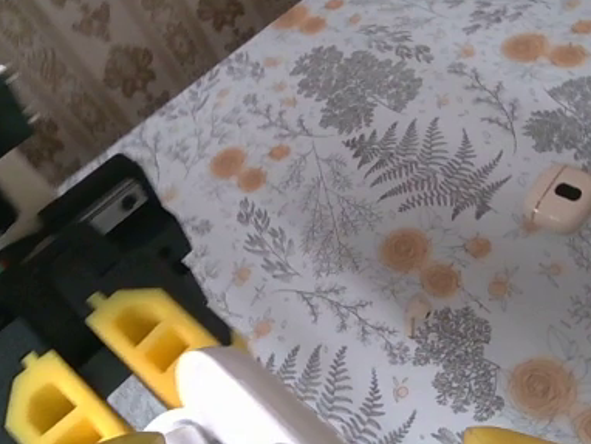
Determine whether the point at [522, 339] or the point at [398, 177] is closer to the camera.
That would be the point at [522, 339].
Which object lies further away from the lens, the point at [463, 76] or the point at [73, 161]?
The point at [73, 161] is further away.
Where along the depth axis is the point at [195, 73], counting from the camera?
That's 788mm.
